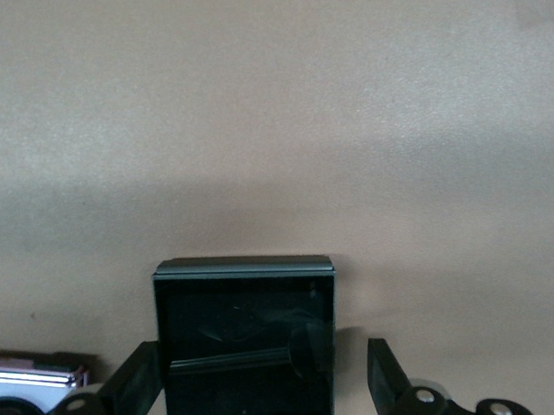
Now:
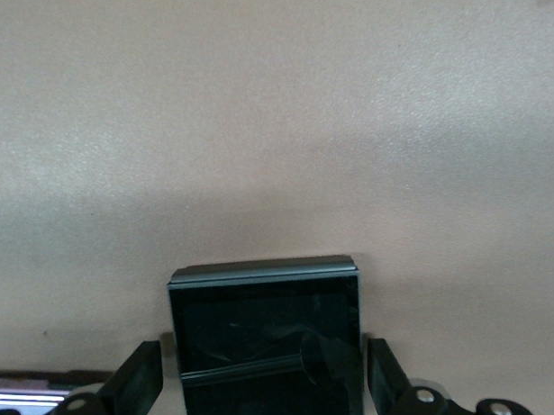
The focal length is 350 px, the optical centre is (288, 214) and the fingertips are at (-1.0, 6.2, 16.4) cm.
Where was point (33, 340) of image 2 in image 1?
[21, 322]
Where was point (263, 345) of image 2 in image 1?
[244, 337]
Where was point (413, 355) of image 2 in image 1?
[396, 345]
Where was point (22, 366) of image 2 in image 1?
[9, 346]
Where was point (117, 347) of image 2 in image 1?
[102, 332]
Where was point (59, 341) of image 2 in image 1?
[46, 324]
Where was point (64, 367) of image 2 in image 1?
[49, 349]
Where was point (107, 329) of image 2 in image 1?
[93, 314]
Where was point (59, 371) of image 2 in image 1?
[45, 352]
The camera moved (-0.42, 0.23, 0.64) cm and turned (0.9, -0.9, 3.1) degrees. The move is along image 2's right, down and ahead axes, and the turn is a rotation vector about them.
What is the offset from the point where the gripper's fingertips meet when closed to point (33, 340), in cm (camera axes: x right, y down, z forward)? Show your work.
Same point in image 1: (21, 322)
Lens distortion: small
With the camera's turn undone = (21, 322) rotated by (-0.9, 0.9, -3.1) degrees = (35, 341)
Disparity in x = 35 - 33 = 2 px, too small to triangulate
Depth ≈ 14.5 cm
Right of the camera ≈ -10.7 cm
Down from the camera ≈ 5.3 cm
From the fingertips = (right, down, depth) - fingertips = (-10.7, 5.3, 14.5) - (-1.0, 6.2, 16.4) = (-9.7, -0.9, -1.9) cm
Between the fingers? no
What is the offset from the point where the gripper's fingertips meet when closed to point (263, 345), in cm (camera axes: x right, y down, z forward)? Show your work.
Same point in image 1: (244, 337)
Lens distortion: small
With the camera's turn undone = (244, 337) rotated by (-0.9, 0.9, -3.1) degrees = (256, 345)
Disparity in x = 256 - 263 = -7 px, too small to triangulate
Depth ≈ 13.3 cm
Right of the camera = (x - centre x) × depth / focal length = (263 - 288) × 13.3 / 350 = -0.9 cm
Down from the camera = (y - centre y) × depth / focal length = (345 - 214) × 13.3 / 350 = 5.0 cm
From the fingertips = (right, down, depth) - fingertips = (-0.9, 5.0, 13.3) - (-1.0, 6.2, 16.4) = (0.1, -1.2, -3.1) cm
Between the fingers? maybe
